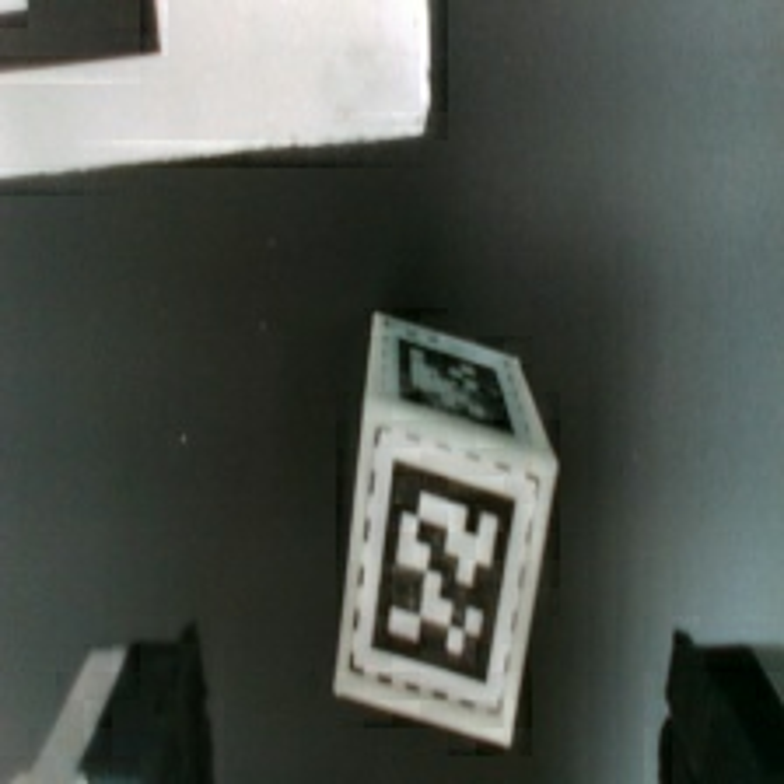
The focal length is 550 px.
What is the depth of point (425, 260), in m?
0.111
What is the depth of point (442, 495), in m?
0.087
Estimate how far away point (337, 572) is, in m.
0.123
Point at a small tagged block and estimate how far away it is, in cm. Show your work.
Pixel: (456, 470)
Edges: (354, 520), (541, 542)
Size in the image = √((541 − 354)² + (542 − 520)²) = 188 px
Physical size ≈ 3.0 cm
Depth = focal length × physical size ÷ size in the image = 550 × 3.0 ÷ 188 = 8.8 cm
